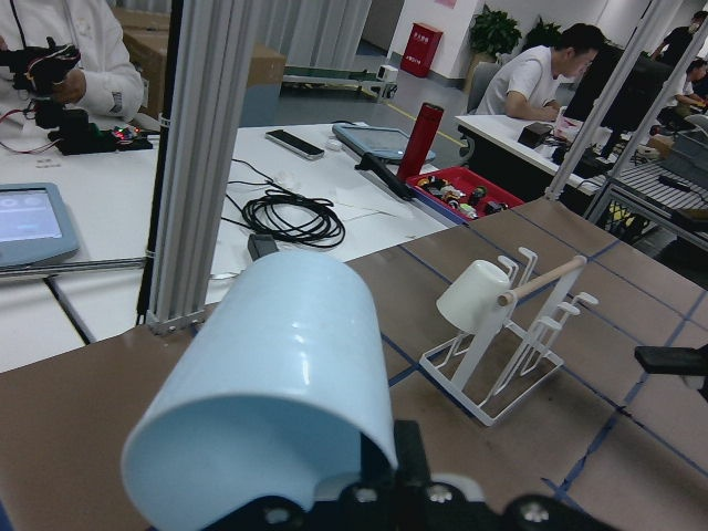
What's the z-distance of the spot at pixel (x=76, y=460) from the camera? 482mm, roughly.
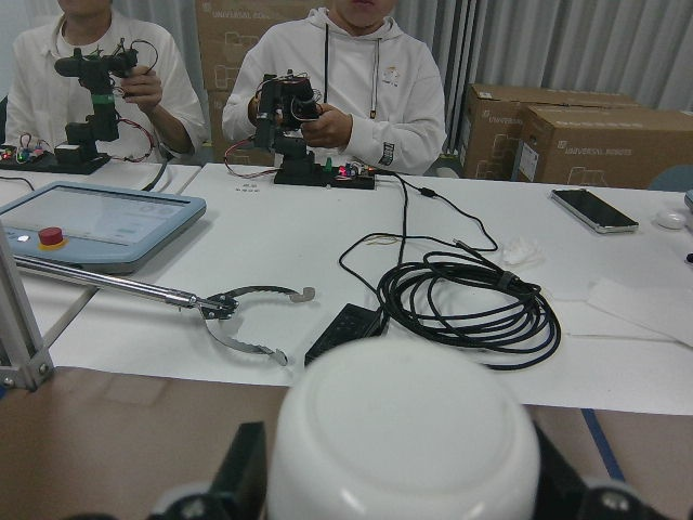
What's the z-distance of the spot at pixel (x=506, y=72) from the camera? 3026mm, roughly.
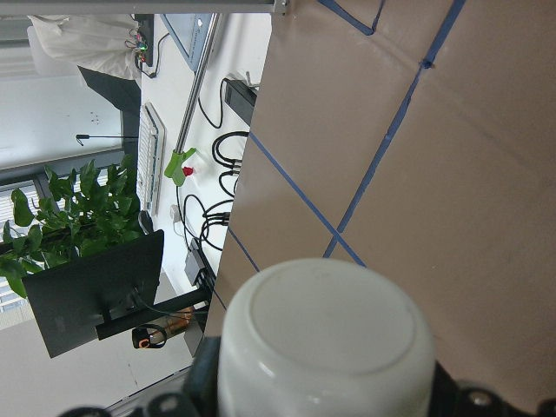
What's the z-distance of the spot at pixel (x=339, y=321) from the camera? 109mm, roughly.
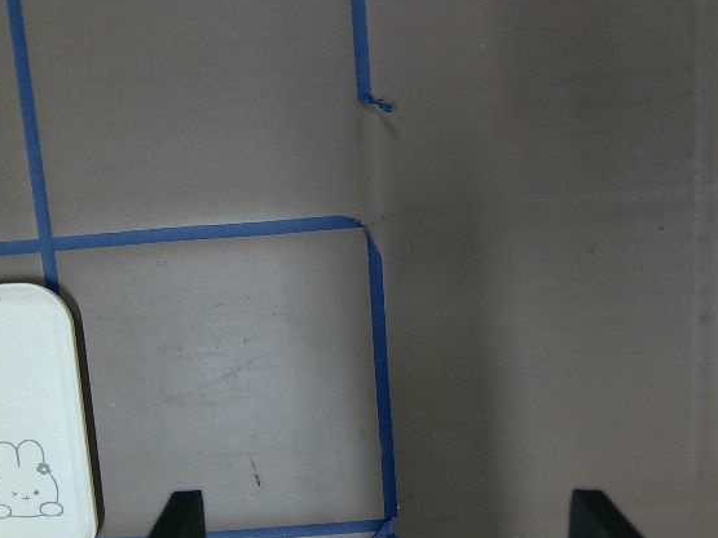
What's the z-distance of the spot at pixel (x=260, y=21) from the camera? 423mm, roughly.
